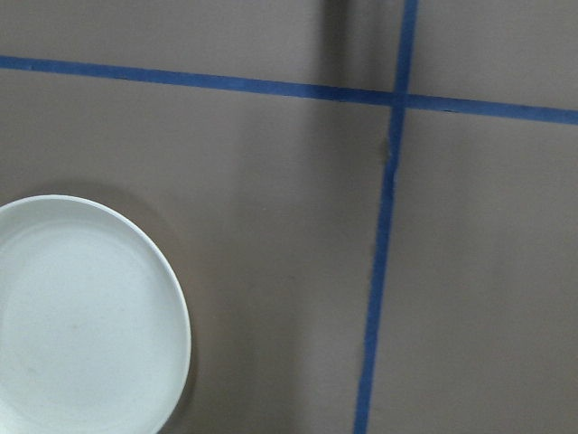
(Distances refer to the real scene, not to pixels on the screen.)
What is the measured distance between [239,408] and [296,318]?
8.3cm

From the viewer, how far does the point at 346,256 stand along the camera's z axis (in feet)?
1.017

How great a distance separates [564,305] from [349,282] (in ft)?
0.501

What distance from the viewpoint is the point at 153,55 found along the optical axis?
319 millimetres

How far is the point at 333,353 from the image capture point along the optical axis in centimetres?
31.3

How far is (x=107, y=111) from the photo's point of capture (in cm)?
32.4

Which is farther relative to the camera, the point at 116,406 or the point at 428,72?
the point at 116,406

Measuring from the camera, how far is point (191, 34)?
316mm

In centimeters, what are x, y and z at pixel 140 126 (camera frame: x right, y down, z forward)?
(-11.5, -6.9, 32.2)

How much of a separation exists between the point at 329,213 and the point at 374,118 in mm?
77

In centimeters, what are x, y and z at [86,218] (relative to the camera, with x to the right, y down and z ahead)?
(-15.4, 0.2, 31.6)

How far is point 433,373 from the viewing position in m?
0.307

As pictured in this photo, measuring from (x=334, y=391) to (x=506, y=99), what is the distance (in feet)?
0.810

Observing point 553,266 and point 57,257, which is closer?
point 553,266

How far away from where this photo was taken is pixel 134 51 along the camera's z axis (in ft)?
1.049

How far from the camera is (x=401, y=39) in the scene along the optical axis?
11.92 inches

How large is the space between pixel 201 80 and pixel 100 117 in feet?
0.279

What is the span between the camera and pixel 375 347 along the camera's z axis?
31.0 cm

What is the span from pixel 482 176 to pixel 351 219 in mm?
98

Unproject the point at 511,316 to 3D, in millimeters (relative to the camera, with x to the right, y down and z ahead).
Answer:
(160, 73, 301)
